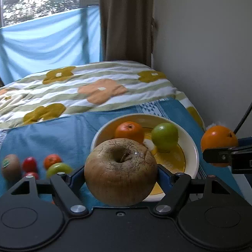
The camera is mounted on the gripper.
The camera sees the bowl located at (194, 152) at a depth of 0.25 m.
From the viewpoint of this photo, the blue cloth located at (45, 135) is 0.31 m away.
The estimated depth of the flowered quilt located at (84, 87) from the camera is 0.86 m.
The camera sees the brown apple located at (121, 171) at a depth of 0.11 m.
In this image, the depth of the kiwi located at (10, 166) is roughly 0.20 m.
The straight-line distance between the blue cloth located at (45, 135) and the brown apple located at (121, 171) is 0.28 m.
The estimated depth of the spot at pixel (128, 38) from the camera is 1.26 m.
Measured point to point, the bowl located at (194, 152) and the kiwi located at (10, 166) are 0.36 m apart.
